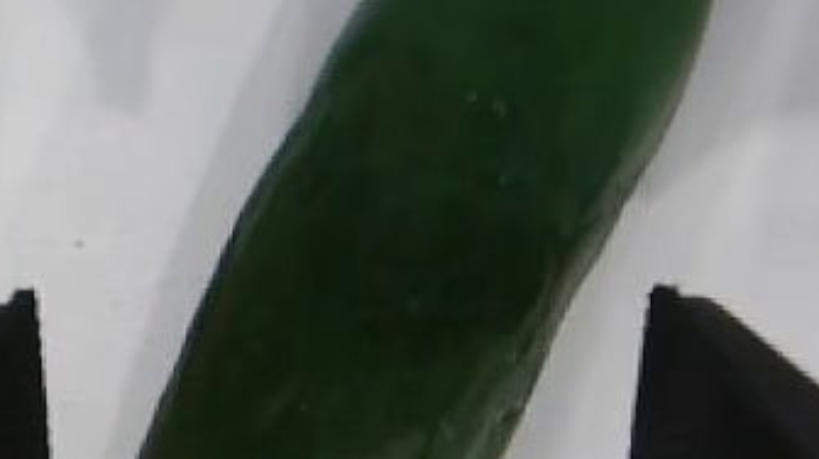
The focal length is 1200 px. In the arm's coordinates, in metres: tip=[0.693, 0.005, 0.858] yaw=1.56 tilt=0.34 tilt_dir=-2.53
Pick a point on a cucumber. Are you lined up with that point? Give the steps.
Cucumber: pixel (414, 325)
Where the gripper would land: (333, 382)
Offset right in the picture: about 0.008 m
Offset up in the picture: about 0.007 m
Picture right, in the arm's axes = (cos(yaw), sin(yaw)) = (cos(1.56), sin(1.56)) = (0.011, 1.000)
Picture up, in the arm's axes = (-sin(yaw), cos(yaw)) = (-1.000, 0.011)
Move = offset right * picture right + offset up * picture up = 0.008 * (0.011, 1.000) + 0.007 * (-1.000, 0.011) = (-0.007, 0.008) m
Target = tip + move = (0.693, 0.005) + (-0.007, 0.008) = (0.686, 0.013) m
Length of the move = sqrt((-0.007)^2 + 0.008^2) = 0.011 m
Lined up (within 0.02 m)? 0.011 < 0.02, so yes
